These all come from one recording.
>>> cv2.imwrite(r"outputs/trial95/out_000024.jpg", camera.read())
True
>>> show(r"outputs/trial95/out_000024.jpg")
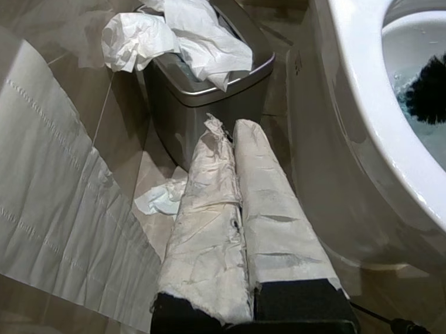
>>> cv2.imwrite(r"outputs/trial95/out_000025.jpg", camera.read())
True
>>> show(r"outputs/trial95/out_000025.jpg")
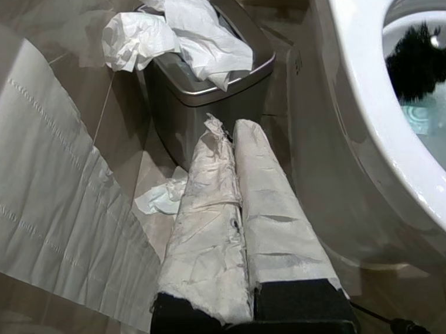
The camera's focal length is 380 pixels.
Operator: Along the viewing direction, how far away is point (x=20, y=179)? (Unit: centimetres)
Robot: 17.8 cm
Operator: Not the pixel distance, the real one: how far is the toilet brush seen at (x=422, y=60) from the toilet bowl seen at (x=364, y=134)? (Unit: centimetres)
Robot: 27.0 cm
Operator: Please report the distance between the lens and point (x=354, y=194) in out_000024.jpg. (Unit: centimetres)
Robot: 52.7 cm
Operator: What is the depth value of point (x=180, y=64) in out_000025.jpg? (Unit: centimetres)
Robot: 58.5 cm
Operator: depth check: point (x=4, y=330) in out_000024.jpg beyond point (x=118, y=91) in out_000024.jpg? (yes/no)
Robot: no
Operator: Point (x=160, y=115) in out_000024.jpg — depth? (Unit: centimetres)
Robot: 67.9 cm
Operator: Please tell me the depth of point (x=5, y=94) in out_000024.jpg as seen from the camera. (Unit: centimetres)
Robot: 16.1 cm
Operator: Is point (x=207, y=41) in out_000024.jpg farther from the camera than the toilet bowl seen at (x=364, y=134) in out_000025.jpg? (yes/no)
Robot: yes
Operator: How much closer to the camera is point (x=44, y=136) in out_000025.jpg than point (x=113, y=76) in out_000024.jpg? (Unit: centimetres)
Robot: 40.1 cm
